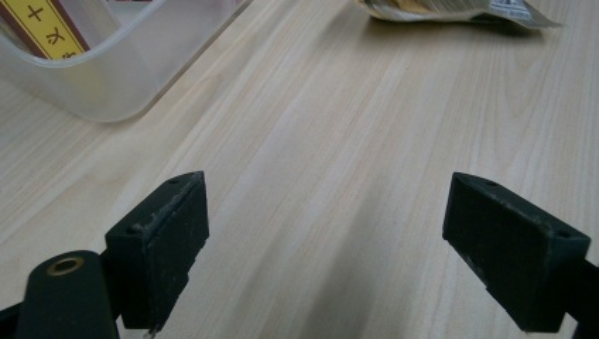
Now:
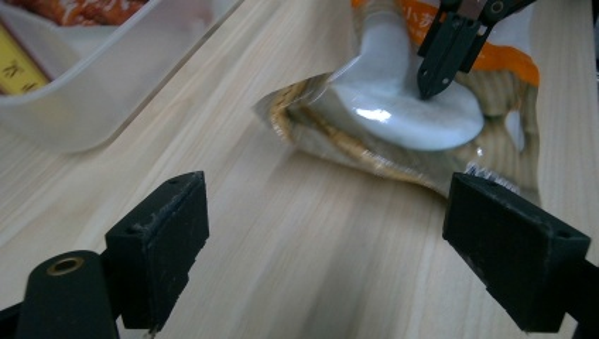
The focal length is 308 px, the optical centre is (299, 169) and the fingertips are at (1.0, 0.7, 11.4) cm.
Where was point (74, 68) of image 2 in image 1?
[113, 36]
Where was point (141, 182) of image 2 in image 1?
[173, 155]
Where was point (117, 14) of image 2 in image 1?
out of view
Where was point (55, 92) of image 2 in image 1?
[94, 59]
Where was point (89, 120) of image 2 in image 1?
[124, 90]
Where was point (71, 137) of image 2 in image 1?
[105, 108]
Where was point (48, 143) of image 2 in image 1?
[84, 112]
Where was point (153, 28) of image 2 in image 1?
[187, 2]
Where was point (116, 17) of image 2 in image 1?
out of view
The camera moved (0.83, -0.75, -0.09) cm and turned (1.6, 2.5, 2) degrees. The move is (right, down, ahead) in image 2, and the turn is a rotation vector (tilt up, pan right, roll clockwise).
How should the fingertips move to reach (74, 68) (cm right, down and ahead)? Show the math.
Match in image 1: (113, 36)
Lens distortion: small
With the camera's turn undone = (113, 36) rotated by (-1.6, -2.5, -2) degrees = (92, 49)
Parallax in y = 49 - 68 = -19 px
Pixels from centre = 49 - 169 = -120 px
Depth = (focal length * move down - pixels from centre * move ahead) / parallax = (308 * (-0.75) - (-120) * (-0.09)) / (-19) = (-231 - 10.8) / (-19) = -241.8 / (-19) = 12.7 cm
Right of the camera = (x - centre x) * depth / focal length = (74 - 299) * 12.7 / 308 = -9.3 cm
Down from the camera = (y - centre y) * depth / focal length = (68 - 169) * 12.7 / 308 = -4.2 cm
Offset = (right, down, depth) - fingertips = (-9.3, -4.2, 12.7) - (1.0, 0.7, 11.4) = (-10.3, -4.9, 1.3) cm
Would closing now pinch that exact spot? no
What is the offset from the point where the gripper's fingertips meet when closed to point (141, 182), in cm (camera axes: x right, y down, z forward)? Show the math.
Match in image 1: (173, 155)
Lens distortion: small
With the camera's turn undone = (173, 155) rotated by (-1.6, -2.5, -2) degrees = (157, 168)
Parallax in x = 157 - 141 = 16 px
Pixels from centre = 157 - 299 = -142 px
Depth = (focal length * move right - pixels from centre * move ahead) / parallax = (308 * 0.83 - (-142) * (-0.09)) / 16 = (255.64 - 12.78) / 16 = 242.86 / 16 = 15.2 cm
Right of the camera = (x - centre x) * depth / focal length = (141 - 299) * 15.2 / 308 = -7.8 cm
Down from the camera = (y - centre y) * depth / focal length = (182 - 169) * 15.2 / 308 = 0.6 cm
Offset = (right, down, depth) - fingertips = (-7.8, 0.6, 15.2) - (1.0, 0.7, 11.4) = (-8.8, -0.1, 3.8) cm
Would closing now pinch that exact spot? no
